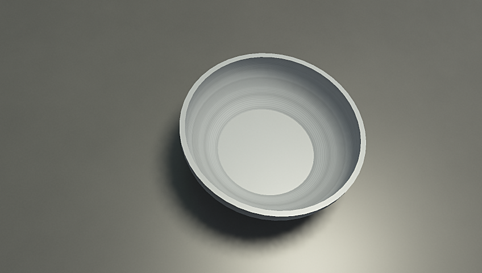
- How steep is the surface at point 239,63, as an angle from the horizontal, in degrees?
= 85
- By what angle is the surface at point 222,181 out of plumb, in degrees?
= 56
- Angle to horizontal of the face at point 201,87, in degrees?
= 82
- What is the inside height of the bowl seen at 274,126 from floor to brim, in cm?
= 3
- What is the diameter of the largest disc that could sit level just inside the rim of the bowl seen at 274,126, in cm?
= 10
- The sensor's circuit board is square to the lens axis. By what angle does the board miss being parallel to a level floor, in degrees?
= 30
